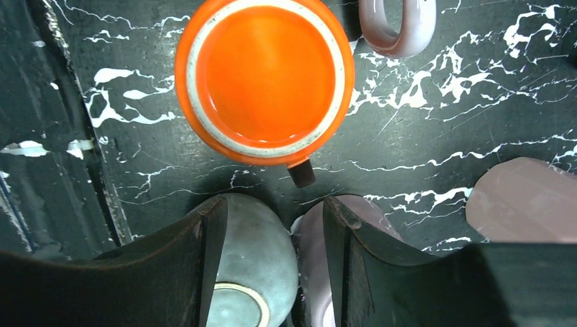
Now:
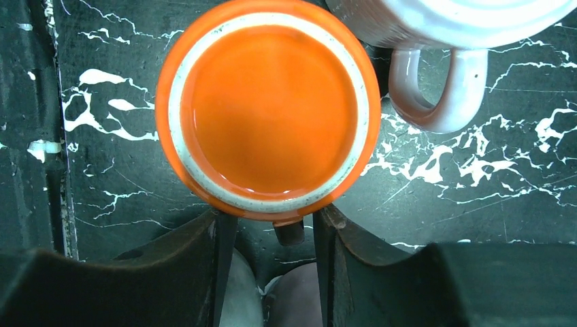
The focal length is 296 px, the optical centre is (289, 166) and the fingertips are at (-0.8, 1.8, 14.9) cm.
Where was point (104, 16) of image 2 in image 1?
[102, 19]
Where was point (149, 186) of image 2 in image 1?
[174, 160]
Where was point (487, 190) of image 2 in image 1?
[469, 103]
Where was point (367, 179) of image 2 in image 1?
[360, 115]
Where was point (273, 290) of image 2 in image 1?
[298, 230]
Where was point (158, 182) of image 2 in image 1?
[181, 155]
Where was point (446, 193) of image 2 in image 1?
[432, 113]
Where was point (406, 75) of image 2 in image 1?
[374, 12]
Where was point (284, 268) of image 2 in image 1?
[303, 208]
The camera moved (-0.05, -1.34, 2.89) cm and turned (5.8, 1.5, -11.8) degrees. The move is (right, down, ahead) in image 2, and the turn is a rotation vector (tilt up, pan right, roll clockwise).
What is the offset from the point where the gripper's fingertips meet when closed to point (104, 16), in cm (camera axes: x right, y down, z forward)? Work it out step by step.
Match in image 1: (102, 19)
Lens distortion: small
With the camera's turn undone = (102, 19) rotated by (-5.8, -1.5, 11.8) degrees = (131, 19)
Disparity in x = 131 - 104 = 27 px
Pixels from centre = 131 - 289 = -158 px
Depth = (focal length * move right - pixels from centre * move ahead) / disparity = (296 * (-0.05) - (-158) * 2.89) / 27 = (-14.8 - (-456.62)) / 27 = 441.82 / 27 = 16.4 cm
Right of the camera: about -10.4 cm
Down from the camera: about -8.4 cm
Offset = (right, down, depth) - fingertips = (-10.4, -8.4, 16.4) - (-0.8, 1.8, 14.9) = (-9.6, -10.2, 1.5) cm
Would the fingertips close on that exact spot? no
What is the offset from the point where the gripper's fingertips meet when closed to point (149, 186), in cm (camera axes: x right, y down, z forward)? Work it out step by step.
Match in image 1: (174, 160)
Lens distortion: small
With the camera's turn undone = (174, 160) rotated by (-5.8, -1.5, 11.8) degrees = (166, 165)
Disparity in y = 165 - 186 = -21 px
Pixels from centre = 165 - 166 = -1 px
Depth = (focal length * move down - pixels from centre * move ahead) / disparity = (296 * (-1.34) - (-1) * 2.89) / (-21) = (-396.64 - (-2.89)) / (-21) = -393.75 / (-21) = 18.8 cm
Right of the camera = (x - centre x) * depth / focal length = (149 - 289) * 18.8 / 296 = -8.9 cm
Down from the camera = (y - centre y) * depth / focal length = (186 - 166) * 18.8 / 296 = 1.3 cm
Offset = (right, down, depth) - fingertips = (-8.9, 1.3, 18.8) - (-0.8, 1.8, 14.9) = (-8.1, -0.5, 3.9) cm
Would the fingertips close on that exact spot? no
